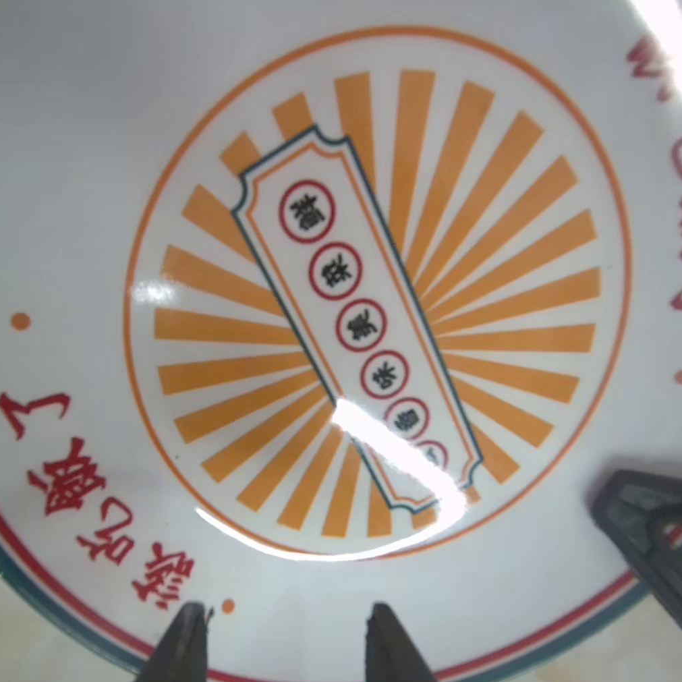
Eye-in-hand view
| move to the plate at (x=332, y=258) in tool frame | Right by 1.1 cm, up by 6.3 cm and forward by 4.2 cm |
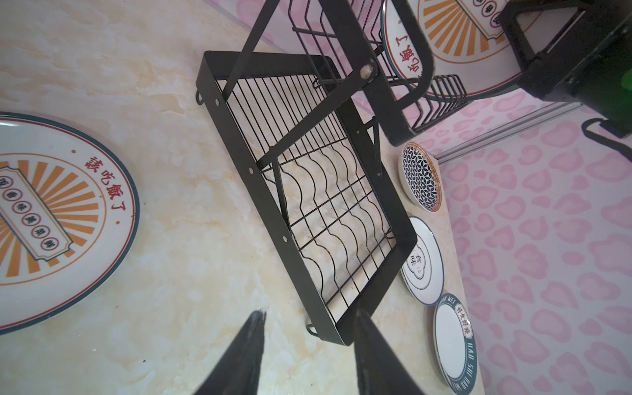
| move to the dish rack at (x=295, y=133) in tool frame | Left by 1.4 cm, up by 4.0 cm and forward by 16.6 cm |
